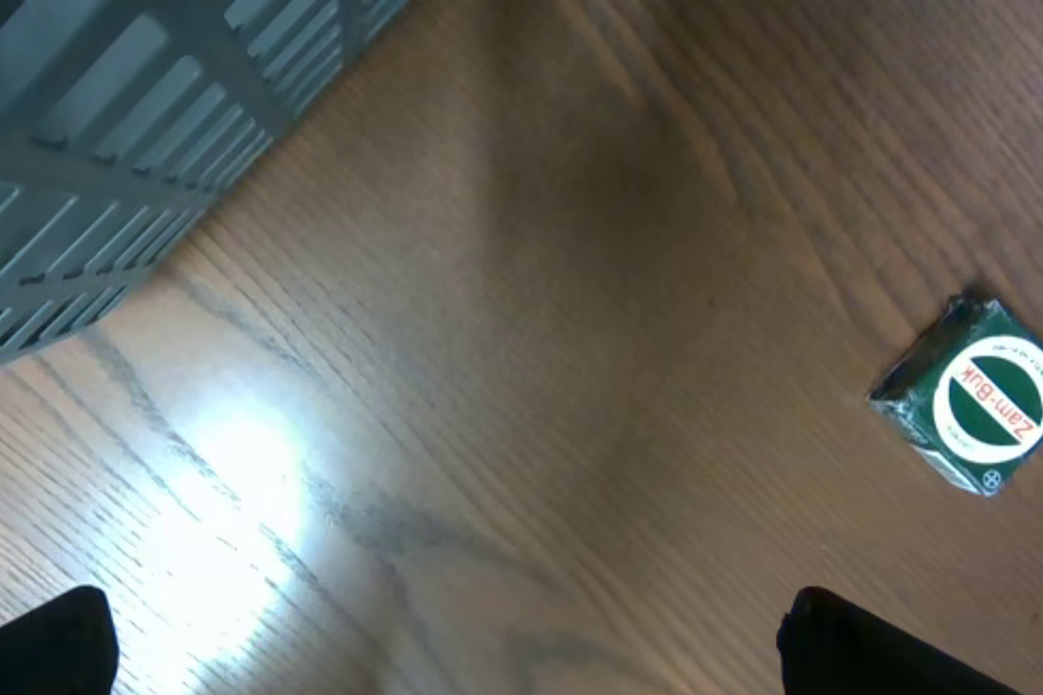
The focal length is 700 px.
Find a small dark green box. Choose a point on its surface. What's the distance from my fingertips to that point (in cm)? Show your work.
Where the fingertips would meet: pixel (436, 630), depth ≈ 9.5 cm
Small dark green box: pixel (975, 395), depth ≈ 29.8 cm
Ahead = object depth - fingertip depth = 29.8 - 9.5 = 20.3 cm
Right of the fingertips ≈ 23.3 cm
Down from the fingertips ≈ -2.9 cm
Distance = √(ahead² + right² + down²) = √(20.3² + 23.3² + (-2.9)²) = 31.0 cm
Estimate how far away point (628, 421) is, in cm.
32.0
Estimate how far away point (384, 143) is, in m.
0.298
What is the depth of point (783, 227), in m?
0.310
